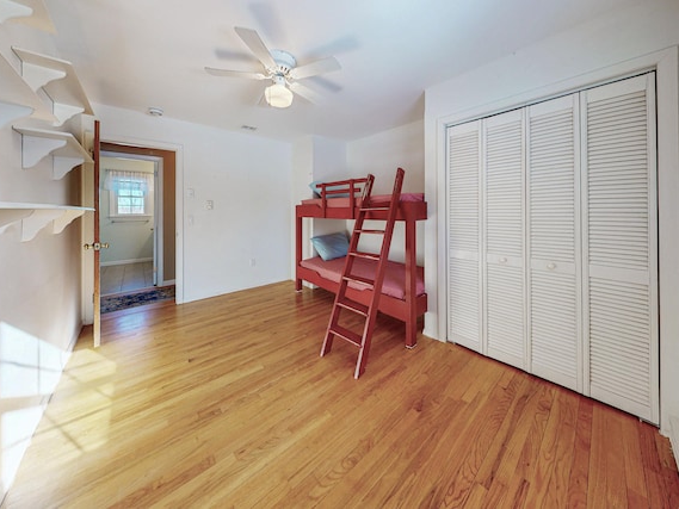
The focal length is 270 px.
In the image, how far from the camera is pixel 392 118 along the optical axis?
3341mm

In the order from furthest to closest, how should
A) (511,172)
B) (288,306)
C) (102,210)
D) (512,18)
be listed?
(102,210), (288,306), (511,172), (512,18)

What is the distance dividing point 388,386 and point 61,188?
9.57 feet

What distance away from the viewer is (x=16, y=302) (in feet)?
4.45

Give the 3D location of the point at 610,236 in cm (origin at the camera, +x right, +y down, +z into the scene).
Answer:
(164, -11, 159)

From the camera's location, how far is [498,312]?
6.99ft

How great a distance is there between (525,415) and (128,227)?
754 centimetres

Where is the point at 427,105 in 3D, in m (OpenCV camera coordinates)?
(0.82, -1.37, 2.45)

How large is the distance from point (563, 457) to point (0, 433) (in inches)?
101

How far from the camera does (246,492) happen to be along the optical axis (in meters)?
1.17

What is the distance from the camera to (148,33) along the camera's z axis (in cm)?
182

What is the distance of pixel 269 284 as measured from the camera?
4440 mm

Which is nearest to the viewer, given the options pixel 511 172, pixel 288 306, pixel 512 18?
pixel 512 18

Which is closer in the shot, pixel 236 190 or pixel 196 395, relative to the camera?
pixel 196 395

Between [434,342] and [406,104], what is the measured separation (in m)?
2.48

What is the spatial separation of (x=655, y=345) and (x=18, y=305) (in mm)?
3367

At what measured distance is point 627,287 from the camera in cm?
154

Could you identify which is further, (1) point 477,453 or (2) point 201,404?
(2) point 201,404

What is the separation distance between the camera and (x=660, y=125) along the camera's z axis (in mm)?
1390

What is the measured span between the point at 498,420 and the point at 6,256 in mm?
2672

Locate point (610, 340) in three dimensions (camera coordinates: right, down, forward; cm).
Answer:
(166, 53, 161)

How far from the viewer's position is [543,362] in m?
1.89
